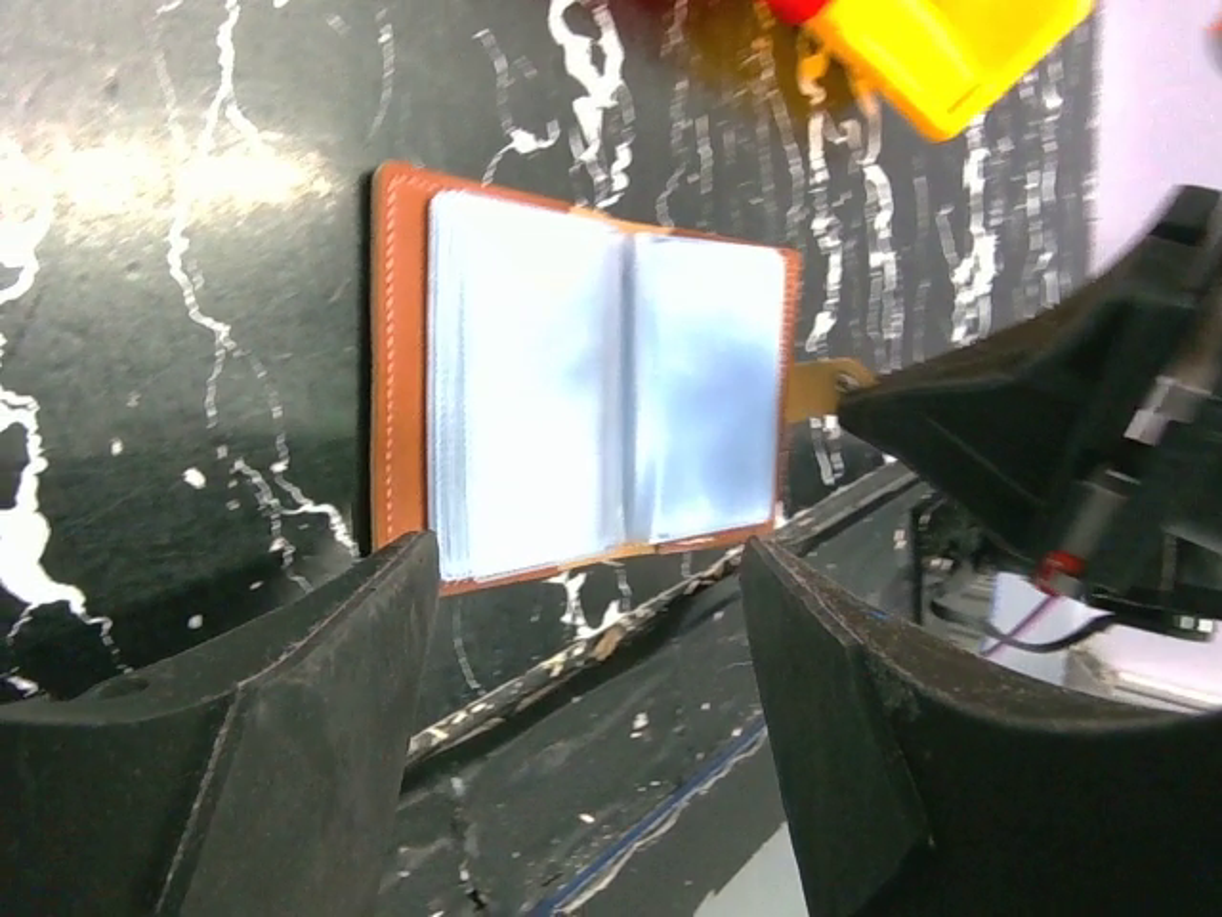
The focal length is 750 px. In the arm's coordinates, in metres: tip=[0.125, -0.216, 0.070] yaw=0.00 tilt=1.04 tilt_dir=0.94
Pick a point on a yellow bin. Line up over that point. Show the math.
Yellow bin: at (940, 58)
Where the gripper would land: (441, 521)
Offset right in the image ≈ 0.196 m
Offset up in the image ≈ 0.159 m
Image right, in the arm's axes = (cos(yaw), sin(yaw)) = (cos(0.00), sin(0.00)) = (1.000, 0.000)
Image up, in the arm's axes = (-sin(yaw), cos(yaw)) = (0.000, 1.000)
Move = offset right · image right + offset up · image up = 0.196 · (1.000, 0.000) + 0.159 · (0.000, 1.000) = (0.196, 0.159) m
Target = tip + move = (0.125, -0.216) + (0.196, 0.159) = (0.321, -0.057) m
Length of the move = √(0.196² + 0.159²) = 0.252 m
Lined up already (within 0.02 m)? 0.252 ≥ 0.02, so no
